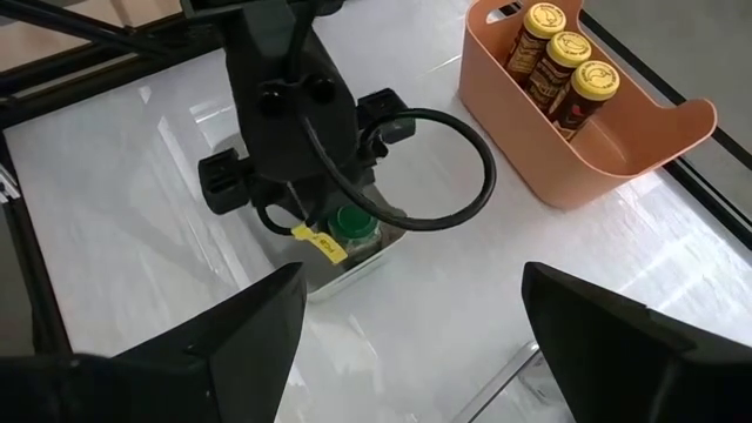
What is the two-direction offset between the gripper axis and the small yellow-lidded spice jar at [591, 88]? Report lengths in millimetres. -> right by 231, then up by 38
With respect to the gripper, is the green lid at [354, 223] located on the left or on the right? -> left
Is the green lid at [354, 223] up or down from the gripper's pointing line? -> down
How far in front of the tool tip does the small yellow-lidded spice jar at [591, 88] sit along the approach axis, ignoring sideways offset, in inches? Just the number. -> 14.0
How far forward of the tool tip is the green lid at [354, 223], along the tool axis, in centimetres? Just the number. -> 22.4
